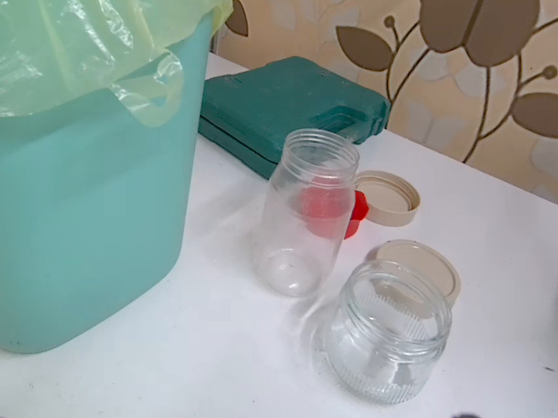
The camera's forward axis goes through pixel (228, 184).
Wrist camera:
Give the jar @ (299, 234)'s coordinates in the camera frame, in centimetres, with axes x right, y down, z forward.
(5.7, 3.6, 36.6)
